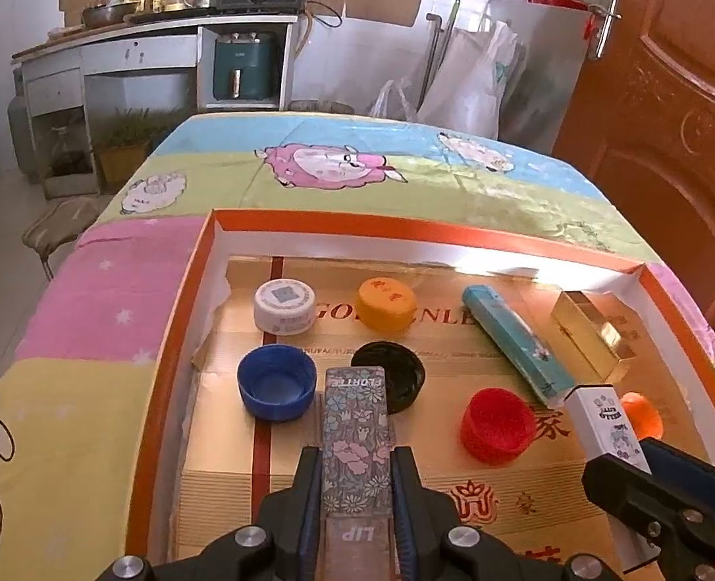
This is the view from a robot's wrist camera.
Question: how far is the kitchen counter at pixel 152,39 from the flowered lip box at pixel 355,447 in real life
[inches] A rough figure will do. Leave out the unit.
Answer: 63

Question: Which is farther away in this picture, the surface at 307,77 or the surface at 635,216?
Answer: surface at 307,77

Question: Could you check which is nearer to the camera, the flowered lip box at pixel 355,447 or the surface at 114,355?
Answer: flowered lip box at pixel 355,447

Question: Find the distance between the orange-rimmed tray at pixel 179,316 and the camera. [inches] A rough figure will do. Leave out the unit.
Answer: 6

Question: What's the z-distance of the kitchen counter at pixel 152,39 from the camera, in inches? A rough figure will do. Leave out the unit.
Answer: 44

